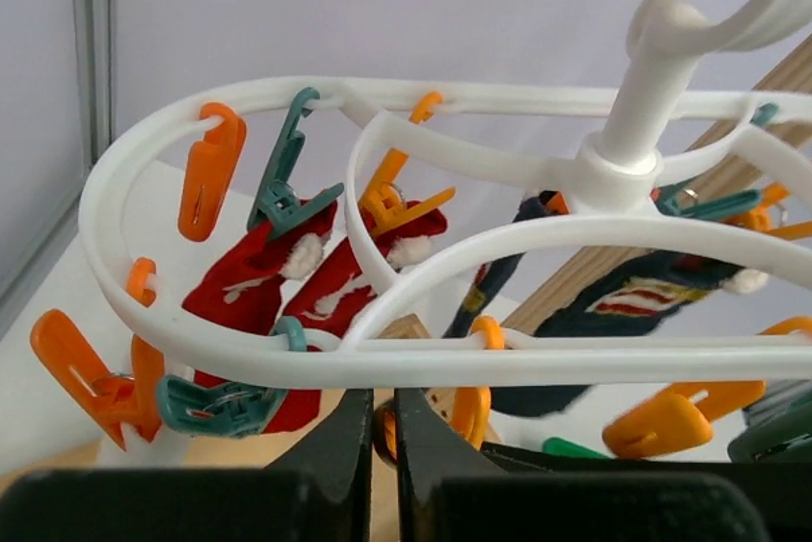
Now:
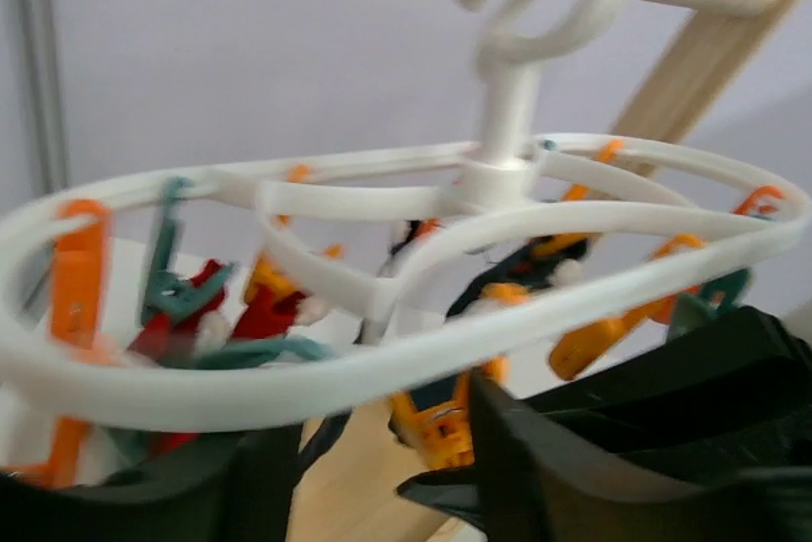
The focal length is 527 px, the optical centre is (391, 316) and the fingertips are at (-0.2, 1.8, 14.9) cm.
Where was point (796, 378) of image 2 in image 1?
out of view
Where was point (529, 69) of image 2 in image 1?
[682, 65]
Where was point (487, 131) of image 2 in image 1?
[615, 123]
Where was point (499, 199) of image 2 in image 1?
[609, 200]
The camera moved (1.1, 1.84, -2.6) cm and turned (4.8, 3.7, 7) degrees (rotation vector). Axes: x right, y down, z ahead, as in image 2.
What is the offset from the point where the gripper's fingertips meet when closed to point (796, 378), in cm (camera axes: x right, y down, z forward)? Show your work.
Same point in image 1: out of view, so can't triangulate
Depth by eye ≈ 16.1 cm
Right of the camera = (x − centre x) × depth ÷ focal length = (796 − 391) × 16.1 ÷ 527 = 12.4 cm
Down from the camera = (y − centre y) × depth ÷ focal length = (378 − 316) × 16.1 ÷ 527 = 1.9 cm
Offset = (right, down, depth) − fingertips = (12.4, 1.9, 16.1) − (-0.2, 1.8, 14.9) = (12.6, 0.1, 1.2) cm
Is that point where the fingertips would close? no
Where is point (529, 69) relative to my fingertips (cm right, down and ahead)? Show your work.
Same point in image 1: (682, 65)
Lens distortion: small
With the camera's turn undone = (682, 65) rotated by (-4.8, -3.7, -7) degrees = (602, 95)
Shift in x = 602 − 529 = 73 px
Pixels from centre = 602 − 391 = 211 px
Depth = (focal length × move right − pixels from centre × move ahead) ÷ shift = (527 × 1.1 − 211 × (-2.6)) ÷ 73 = (579.7 − (-548.6)) ÷ 73 = 1128.3 ÷ 73 = 15.5 cm
Right of the camera = (x − centre x) × depth ÷ focal length = (529 − 391) × 15.5 ÷ 527 = 4.1 cm
Down from the camera = (y − centre y) × depth ÷ focal length = (69 − 316) × 15.5 ÷ 527 = -7.3 cm
Offset = (right, down, depth) − fingertips = (4.1, -7.3, 15.5) − (-0.2, 1.8, 14.9) = (4.3, -9.1, 0.6) cm
Is that point where the fingertips would close? no
